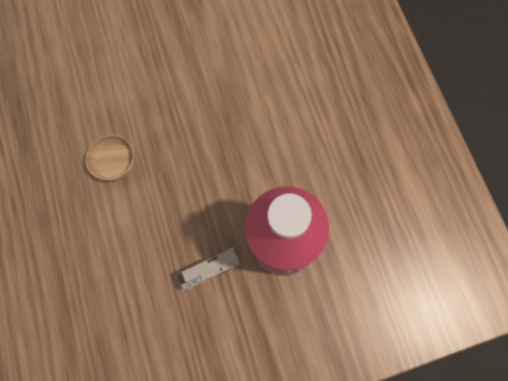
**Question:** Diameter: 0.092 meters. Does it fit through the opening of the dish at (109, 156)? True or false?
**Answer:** False

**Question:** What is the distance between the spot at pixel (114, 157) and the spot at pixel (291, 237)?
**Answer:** 0.277 meters

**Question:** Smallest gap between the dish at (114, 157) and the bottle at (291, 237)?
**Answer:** 0.155 meters

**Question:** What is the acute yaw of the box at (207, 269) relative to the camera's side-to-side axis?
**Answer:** 25 deg

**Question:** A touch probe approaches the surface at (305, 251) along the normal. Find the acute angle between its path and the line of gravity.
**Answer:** 57 deg

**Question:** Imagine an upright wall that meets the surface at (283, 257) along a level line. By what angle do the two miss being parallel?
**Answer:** 33 deg

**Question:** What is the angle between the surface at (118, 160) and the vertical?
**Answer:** 90 deg

